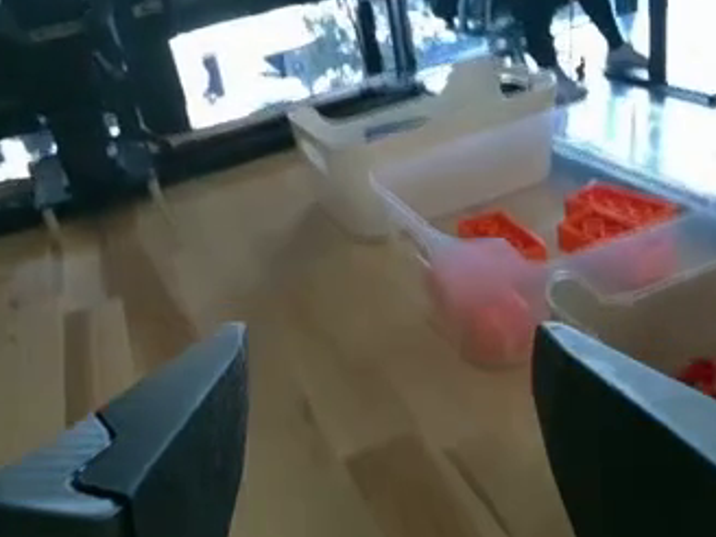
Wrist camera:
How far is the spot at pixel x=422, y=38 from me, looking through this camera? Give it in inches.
141.4
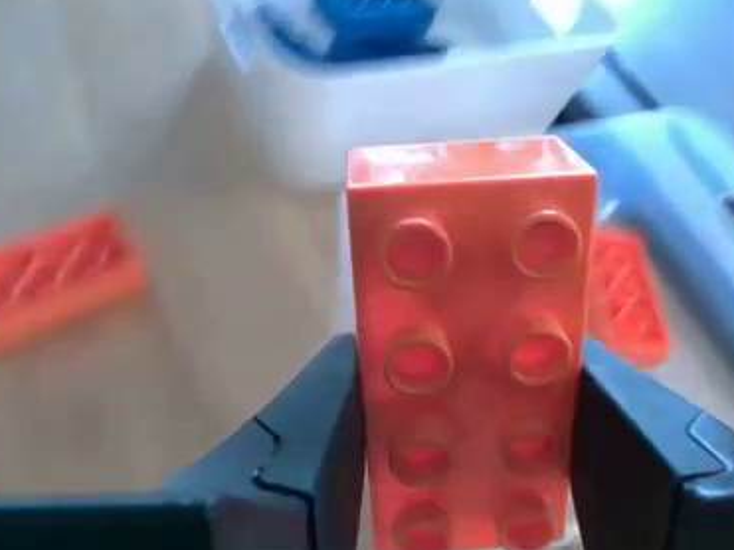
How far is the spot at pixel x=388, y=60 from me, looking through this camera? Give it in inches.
14.2
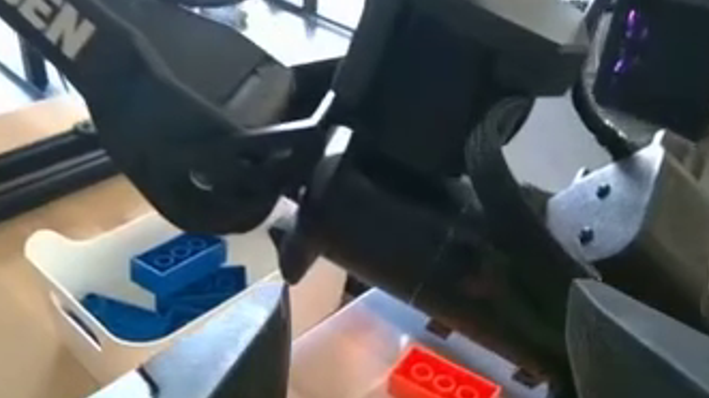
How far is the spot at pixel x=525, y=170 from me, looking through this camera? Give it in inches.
95.5
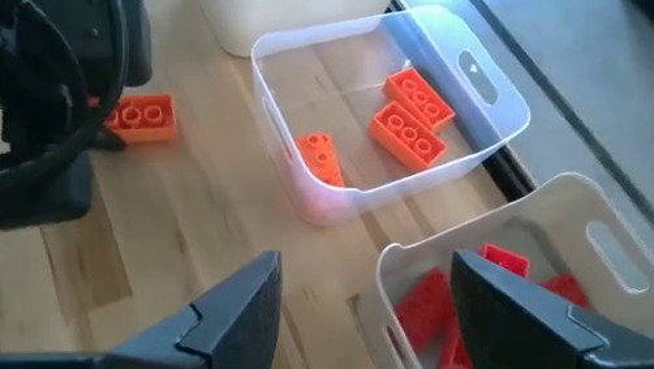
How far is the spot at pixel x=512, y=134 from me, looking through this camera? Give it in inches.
13.8
